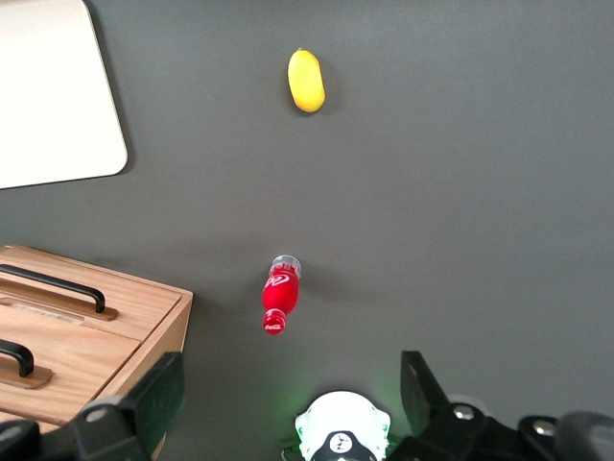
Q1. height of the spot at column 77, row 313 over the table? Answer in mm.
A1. It's 137 mm up.

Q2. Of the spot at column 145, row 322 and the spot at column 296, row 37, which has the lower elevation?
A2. It's the spot at column 296, row 37.

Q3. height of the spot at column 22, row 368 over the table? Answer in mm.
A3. It's 269 mm up.

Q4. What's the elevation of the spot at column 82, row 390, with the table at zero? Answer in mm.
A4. It's 263 mm up.

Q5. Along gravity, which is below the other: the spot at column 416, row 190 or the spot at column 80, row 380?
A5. It's the spot at column 416, row 190.

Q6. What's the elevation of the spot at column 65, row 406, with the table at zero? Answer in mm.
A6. It's 290 mm up.

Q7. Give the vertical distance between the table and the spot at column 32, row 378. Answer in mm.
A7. Its height is 268 mm.

